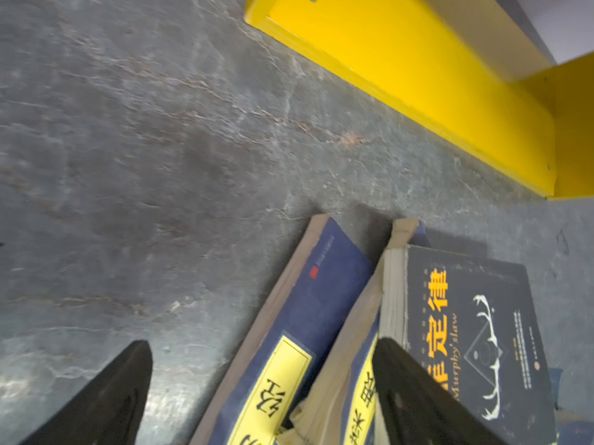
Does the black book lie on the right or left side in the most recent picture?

right

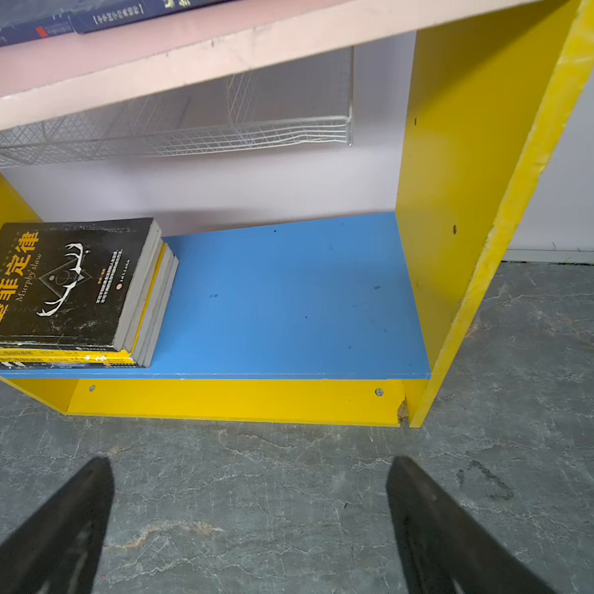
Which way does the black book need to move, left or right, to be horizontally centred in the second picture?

right

